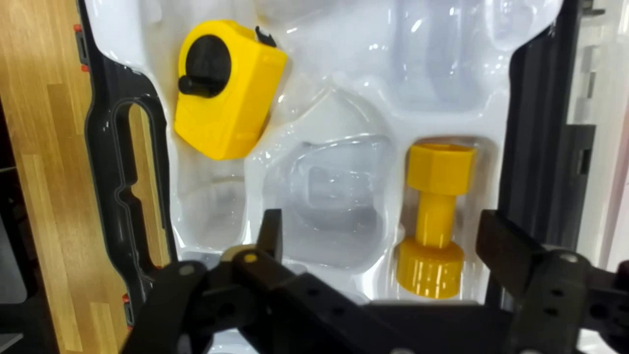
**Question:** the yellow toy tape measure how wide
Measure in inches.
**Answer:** 1.7 inches

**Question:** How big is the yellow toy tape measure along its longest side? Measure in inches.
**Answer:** 2.5 inches

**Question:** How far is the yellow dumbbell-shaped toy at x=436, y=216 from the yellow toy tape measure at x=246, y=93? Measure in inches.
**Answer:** 3.9 inches

